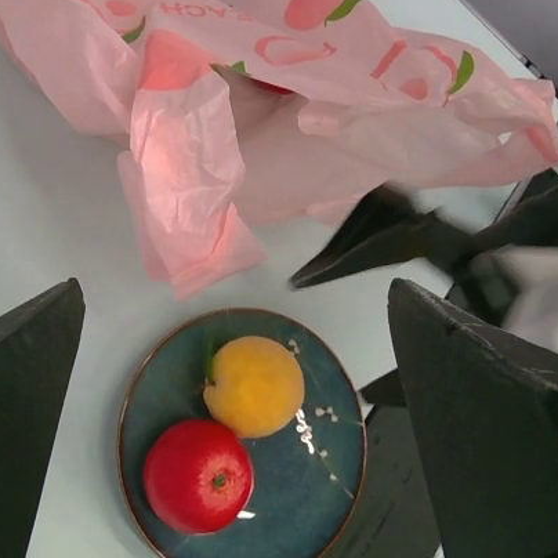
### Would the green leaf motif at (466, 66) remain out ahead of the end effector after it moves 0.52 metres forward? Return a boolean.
False

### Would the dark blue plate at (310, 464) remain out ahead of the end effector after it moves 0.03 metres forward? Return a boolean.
True

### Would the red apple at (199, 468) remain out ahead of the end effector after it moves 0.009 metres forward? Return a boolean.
True

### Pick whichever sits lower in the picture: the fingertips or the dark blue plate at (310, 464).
The dark blue plate at (310, 464)

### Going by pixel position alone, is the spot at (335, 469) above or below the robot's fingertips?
Below

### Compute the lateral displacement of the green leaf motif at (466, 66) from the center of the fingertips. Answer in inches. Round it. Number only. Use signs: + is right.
7

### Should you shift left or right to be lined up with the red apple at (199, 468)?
left

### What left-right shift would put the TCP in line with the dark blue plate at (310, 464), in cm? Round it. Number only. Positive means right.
7

